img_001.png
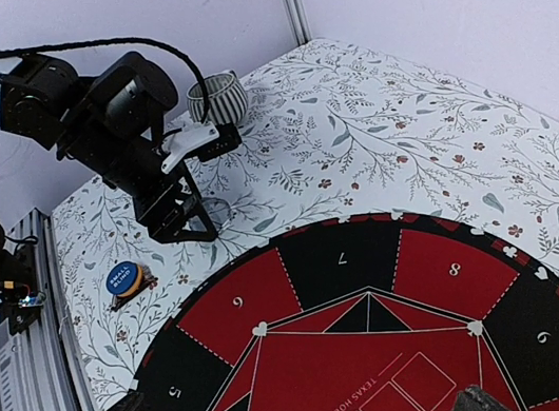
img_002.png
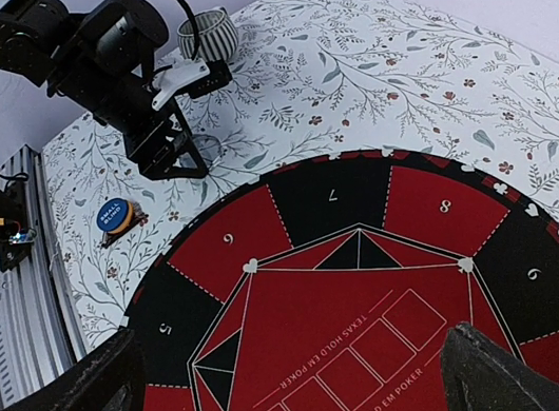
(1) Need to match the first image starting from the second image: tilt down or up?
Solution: up
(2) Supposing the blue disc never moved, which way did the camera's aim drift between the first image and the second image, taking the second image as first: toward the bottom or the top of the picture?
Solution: the top
